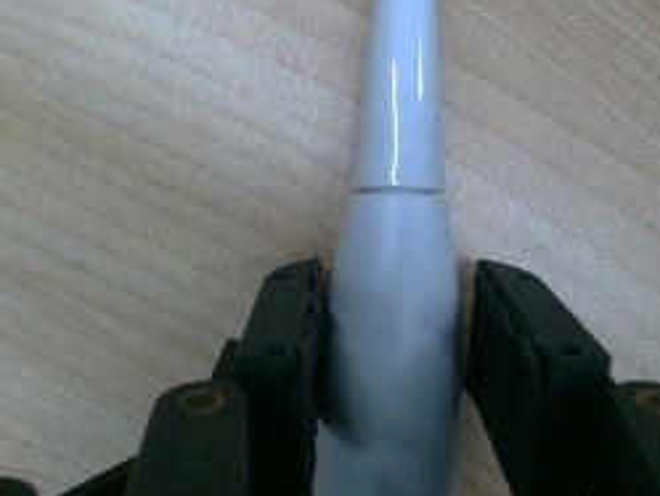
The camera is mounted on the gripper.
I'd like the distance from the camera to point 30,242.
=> The depth is 4.4 inches.
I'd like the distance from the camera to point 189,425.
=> The depth is 2.5 inches.
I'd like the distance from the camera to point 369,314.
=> The depth is 3.2 inches.
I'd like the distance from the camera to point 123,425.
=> The depth is 4.4 inches.
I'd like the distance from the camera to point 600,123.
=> The depth is 4.3 inches.
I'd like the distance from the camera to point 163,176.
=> The depth is 4.3 inches.
